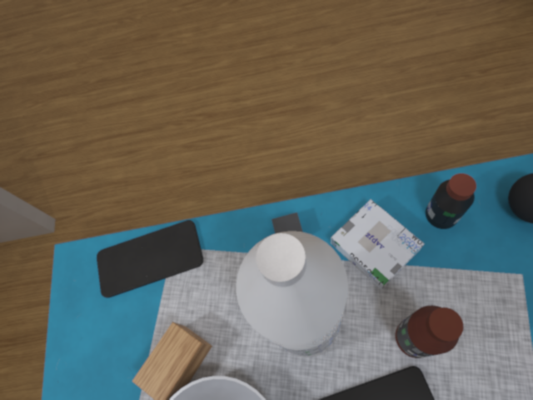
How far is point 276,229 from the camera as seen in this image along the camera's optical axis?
55.4cm

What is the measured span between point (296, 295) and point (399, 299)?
1.002 feet

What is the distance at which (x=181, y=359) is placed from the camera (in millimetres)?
478

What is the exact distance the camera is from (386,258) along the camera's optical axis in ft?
1.69

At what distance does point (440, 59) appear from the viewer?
5.304 ft

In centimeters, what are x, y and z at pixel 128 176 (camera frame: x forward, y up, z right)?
(159.9, 9.5, -55.3)

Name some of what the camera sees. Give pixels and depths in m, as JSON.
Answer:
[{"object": "block", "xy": [171, 362], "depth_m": 0.477}, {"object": "bottle", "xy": [429, 332], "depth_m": 0.375}]

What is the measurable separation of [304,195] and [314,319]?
118.6 cm

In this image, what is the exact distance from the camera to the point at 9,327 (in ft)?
4.63

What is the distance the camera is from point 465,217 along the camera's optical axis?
549mm

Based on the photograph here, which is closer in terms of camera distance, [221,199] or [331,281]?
[331,281]

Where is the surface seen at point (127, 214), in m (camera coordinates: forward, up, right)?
(1.529, -0.056, -0.536)

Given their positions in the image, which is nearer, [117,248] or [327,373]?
[327,373]

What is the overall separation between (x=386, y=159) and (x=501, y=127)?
1.433ft

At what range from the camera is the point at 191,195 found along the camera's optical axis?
1.52 m

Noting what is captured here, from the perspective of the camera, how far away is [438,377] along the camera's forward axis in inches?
18.73

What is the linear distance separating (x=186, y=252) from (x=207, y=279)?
0.163ft
